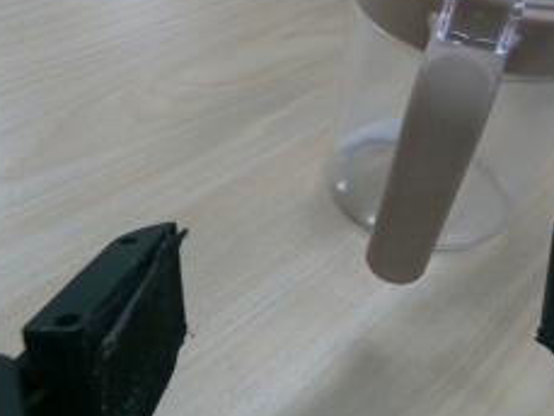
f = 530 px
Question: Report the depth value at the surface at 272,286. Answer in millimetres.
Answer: 176 millimetres

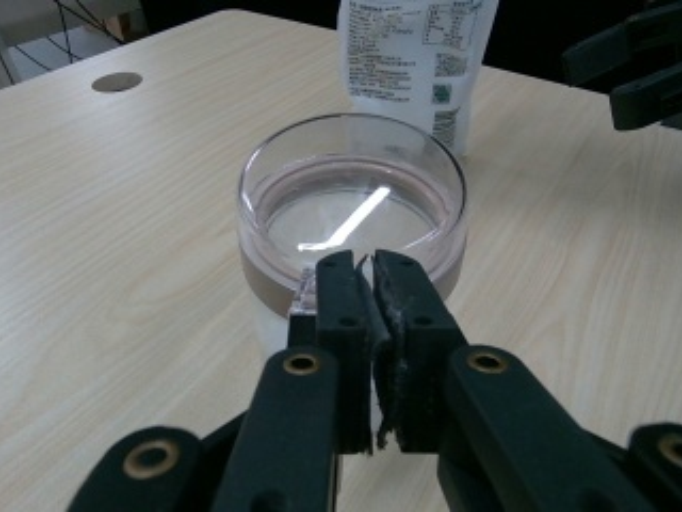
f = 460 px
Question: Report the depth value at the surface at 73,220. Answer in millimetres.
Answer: 301 millimetres

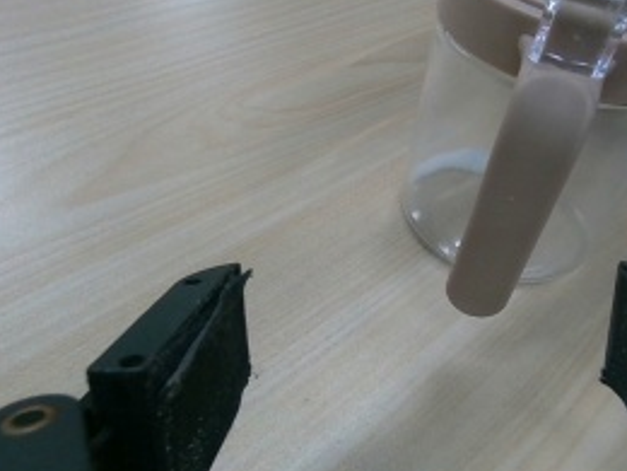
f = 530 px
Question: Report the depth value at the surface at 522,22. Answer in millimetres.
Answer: 121 millimetres

